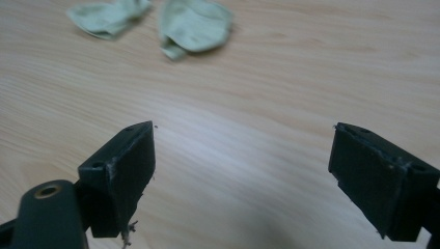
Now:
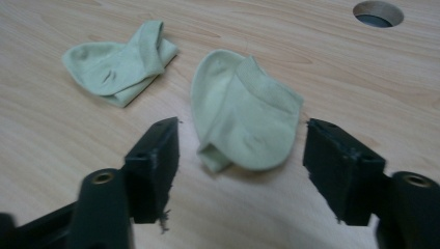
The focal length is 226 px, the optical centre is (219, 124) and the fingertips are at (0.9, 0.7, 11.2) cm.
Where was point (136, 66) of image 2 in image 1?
[120, 14]
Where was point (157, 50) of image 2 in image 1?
[135, 2]
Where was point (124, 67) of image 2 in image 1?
[111, 16]
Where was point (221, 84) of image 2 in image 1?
[181, 18]
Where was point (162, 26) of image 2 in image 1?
out of view
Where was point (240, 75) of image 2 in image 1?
[194, 9]
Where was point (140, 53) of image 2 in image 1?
[123, 6]
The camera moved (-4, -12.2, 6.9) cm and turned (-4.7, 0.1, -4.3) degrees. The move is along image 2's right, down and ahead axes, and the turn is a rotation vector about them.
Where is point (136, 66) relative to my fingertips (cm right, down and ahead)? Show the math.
Same point in image 1: (120, 14)
Lens distortion: small
Corrected for the turn = (120, 14) rotated by (4.7, -0.1, 4.3) degrees = (125, -18)
Shift in y = -18 − 66 = -84 px
Pixels from centre = -18 − 124 = -142 px
Depth = (focal length × move down − pixels from centre × move ahead) / shift = (226 × (-12.2) − (-142) × 6.9) / (-84) = (-2757.2 − (-979.8)) / (-84) = -1777.4 / (-84) = 21.2 cm
Right of the camera = (x − centre x) × depth / focal length = (136 − 219) × 21.2 / 226 = -7.8 cm
Down from the camera = (y − centre y) × depth / focal length = (66 − 124) × 21.2 / 226 = -5.4 cm
Offset = (right, down, depth) − fingertips = (-7.8, -5.4, 21.2) − (0.9, 0.7, 11.2) = (-8.7, -6.1, 10.0) cm
If I closed now, would that point be between the fingertips? no
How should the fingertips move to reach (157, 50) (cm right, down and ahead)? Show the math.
Same point in image 1: (135, 2)
Lens distortion: small
Corrected for the turn = (135, 2) rotated by (4.7, -0.1, 4.3) degrees = (141, -30)
Shift in y = -30 − 50 = -80 px
Pixels from centre = -30 − 124 = -154 px
Depth = (focal length × move down − pixels from centre × move ahead) / shift = (226 × (-12.2) − (-154) × 6.9) / (-80) = (-2757.2 − (-1062.6)) / (-80) = -1694.6 / (-80) = 21.2 cm
Right of the camera = (x − centre x) × depth / focal length = (157 − 219) × 21.2 / 226 = -5.8 cm
Down from the camera = (y − centre y) × depth / focal length = (50 − 124) × 21.2 / 226 = -6.9 cm
Offset = (right, down, depth) − fingertips = (-5.8, -6.9, 21.2) − (0.9, 0.7, 11.2) = (-6.7, -7.6, 10.0) cm
If I closed now, would that point be between the fingertips? no
